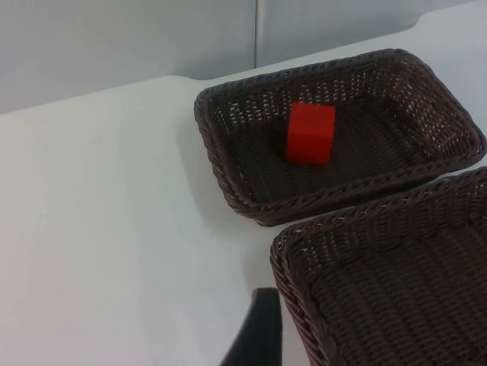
**The red cube near x=312, y=121: how wide (m)? Leave out the unit.**
0.049

**How far does the red cube near x=312, y=121 lie from the point of view of this shot (m)? Leave out the unit.**
0.518

